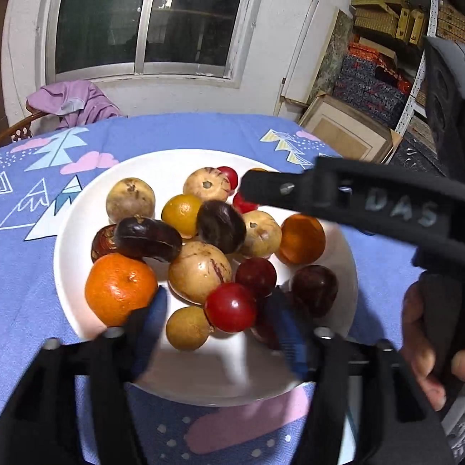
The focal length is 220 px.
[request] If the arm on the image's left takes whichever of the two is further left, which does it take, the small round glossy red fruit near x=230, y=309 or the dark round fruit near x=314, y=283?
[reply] the small round glossy red fruit
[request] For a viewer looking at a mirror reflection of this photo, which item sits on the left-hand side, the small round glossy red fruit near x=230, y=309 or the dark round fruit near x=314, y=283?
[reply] the dark round fruit
